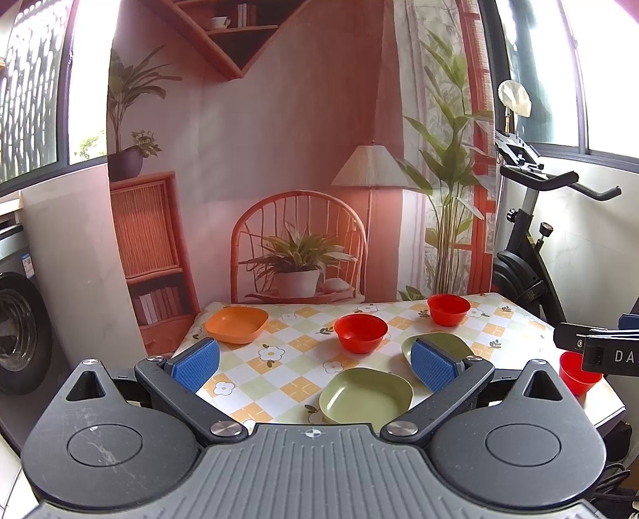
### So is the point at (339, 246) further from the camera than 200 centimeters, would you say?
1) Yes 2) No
2) No

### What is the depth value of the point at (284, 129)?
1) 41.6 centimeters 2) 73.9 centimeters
2) 73.9 centimeters

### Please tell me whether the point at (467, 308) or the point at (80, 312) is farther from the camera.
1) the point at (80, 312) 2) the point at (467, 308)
1) the point at (80, 312)

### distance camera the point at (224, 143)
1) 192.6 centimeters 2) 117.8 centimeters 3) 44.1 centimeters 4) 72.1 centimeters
4) 72.1 centimeters

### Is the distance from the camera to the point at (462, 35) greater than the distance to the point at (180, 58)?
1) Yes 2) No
1) Yes

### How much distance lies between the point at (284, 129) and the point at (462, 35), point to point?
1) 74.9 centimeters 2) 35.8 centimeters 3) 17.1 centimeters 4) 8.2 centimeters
1) 74.9 centimeters

